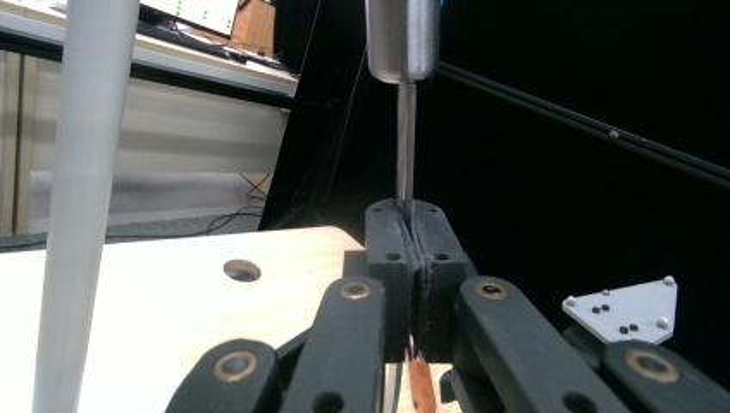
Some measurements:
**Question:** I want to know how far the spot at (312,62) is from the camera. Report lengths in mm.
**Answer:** I'd estimate 1285 mm.

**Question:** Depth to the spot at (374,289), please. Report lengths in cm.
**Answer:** The camera is 7.1 cm from the spot at (374,289).

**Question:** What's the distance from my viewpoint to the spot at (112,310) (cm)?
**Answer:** I'd estimate 36.4 cm.

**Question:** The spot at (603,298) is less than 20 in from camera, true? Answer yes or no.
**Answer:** Yes.

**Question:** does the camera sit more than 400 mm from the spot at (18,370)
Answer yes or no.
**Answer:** No.

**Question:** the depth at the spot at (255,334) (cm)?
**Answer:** It's about 40.6 cm away.

